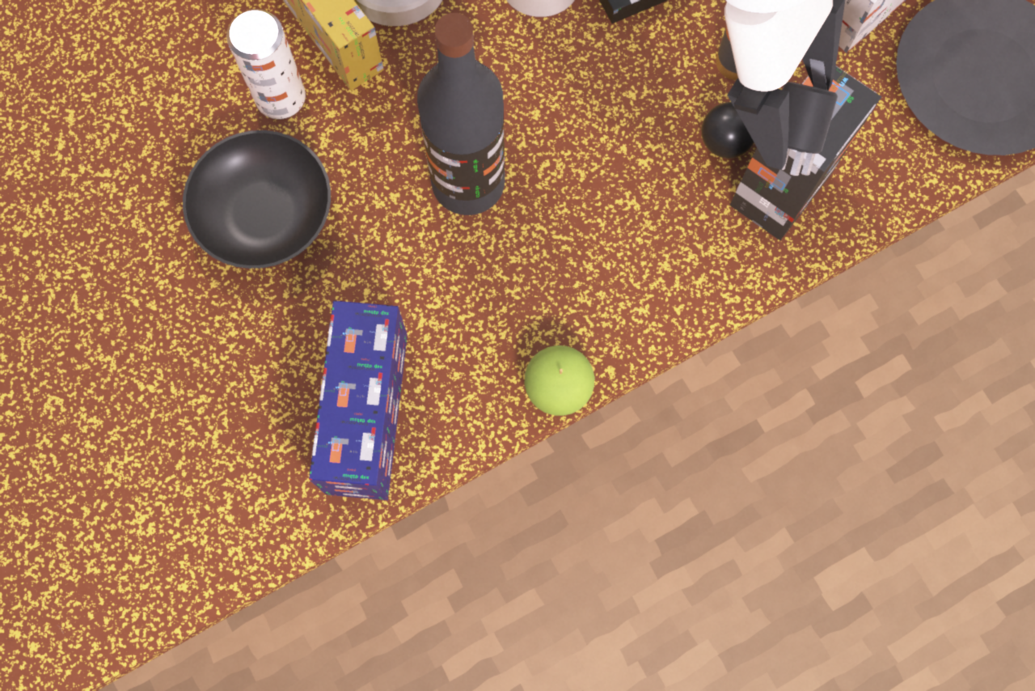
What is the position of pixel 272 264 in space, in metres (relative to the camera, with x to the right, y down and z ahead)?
(-0.241, -0.079, 1.153)

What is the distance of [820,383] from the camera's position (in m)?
1.886

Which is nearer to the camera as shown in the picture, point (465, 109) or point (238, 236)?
point (465, 109)

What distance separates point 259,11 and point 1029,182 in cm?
140.2

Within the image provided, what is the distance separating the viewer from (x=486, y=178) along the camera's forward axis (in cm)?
112.8

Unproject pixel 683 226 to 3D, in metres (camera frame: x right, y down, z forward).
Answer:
(0.170, -0.121, 1.202)

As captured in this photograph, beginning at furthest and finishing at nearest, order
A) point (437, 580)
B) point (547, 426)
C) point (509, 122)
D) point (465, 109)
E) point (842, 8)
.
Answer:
1. point (437, 580)
2. point (509, 122)
3. point (547, 426)
4. point (465, 109)
5. point (842, 8)

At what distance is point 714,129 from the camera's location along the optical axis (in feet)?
3.866

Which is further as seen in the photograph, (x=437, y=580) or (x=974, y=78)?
(x=437, y=580)

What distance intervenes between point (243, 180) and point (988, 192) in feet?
4.320

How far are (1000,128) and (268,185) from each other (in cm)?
76.0

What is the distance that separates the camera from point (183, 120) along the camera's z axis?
1231 millimetres

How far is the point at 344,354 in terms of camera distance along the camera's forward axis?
1.063 metres

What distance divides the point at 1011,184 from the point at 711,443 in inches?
26.87

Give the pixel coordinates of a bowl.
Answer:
[256, 199]

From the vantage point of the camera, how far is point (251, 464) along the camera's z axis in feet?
3.732

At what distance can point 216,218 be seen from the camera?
119.5 centimetres

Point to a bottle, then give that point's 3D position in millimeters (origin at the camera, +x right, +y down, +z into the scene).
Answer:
[462,122], at (-47, -192, 1012)

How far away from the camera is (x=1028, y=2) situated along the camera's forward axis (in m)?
1.254
